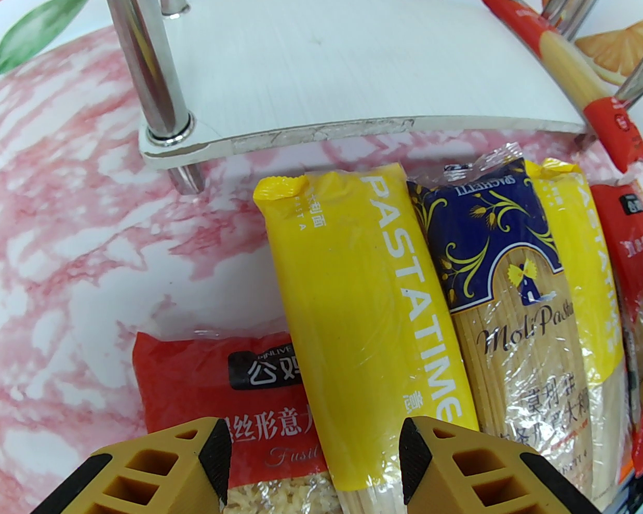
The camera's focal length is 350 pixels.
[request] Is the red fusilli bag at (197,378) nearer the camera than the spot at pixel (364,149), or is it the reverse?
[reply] red fusilli bag at (197,378)
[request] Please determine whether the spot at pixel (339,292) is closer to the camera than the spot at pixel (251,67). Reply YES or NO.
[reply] YES
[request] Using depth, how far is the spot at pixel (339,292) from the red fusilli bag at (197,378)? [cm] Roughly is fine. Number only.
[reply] 8
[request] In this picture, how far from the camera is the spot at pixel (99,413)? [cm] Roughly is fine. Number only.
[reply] 18
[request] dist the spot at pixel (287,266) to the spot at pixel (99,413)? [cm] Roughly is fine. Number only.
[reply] 16
